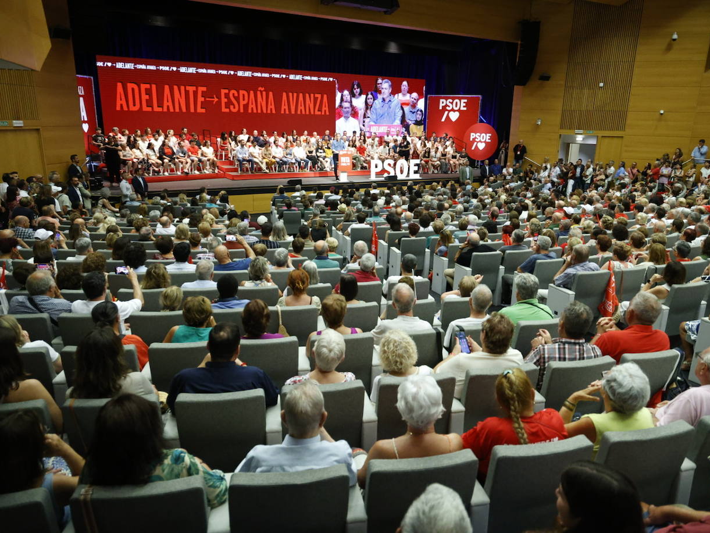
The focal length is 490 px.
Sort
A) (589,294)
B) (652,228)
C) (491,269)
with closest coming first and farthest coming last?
(589,294) → (491,269) → (652,228)

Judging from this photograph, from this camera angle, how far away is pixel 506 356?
2866mm

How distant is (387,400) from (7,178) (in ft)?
31.0

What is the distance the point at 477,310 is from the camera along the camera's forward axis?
3521 mm

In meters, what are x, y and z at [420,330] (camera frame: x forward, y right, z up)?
(3.50, 0.47, -0.46)

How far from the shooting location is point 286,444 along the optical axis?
6.69 feet

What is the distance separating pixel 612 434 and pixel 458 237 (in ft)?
17.8

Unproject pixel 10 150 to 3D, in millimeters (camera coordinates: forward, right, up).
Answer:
(10975, -7506, 2528)

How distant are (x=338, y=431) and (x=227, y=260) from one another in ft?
10.4

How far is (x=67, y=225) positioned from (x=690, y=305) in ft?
29.2

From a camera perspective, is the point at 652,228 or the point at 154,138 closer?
the point at 652,228

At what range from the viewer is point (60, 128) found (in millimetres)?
12302

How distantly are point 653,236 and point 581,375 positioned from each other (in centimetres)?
387

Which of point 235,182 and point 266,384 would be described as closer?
point 266,384

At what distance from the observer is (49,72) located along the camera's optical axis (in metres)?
11.9

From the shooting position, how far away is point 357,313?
402 cm

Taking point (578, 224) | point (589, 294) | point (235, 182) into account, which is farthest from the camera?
point (235, 182)

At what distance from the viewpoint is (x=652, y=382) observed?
9.84ft

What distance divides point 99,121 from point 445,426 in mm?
15522

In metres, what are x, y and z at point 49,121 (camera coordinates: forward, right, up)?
(11.89, -7.22, 3.42)

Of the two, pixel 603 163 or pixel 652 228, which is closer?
pixel 652 228

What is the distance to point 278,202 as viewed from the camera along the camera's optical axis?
11.2 m

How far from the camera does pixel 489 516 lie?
81.5 inches
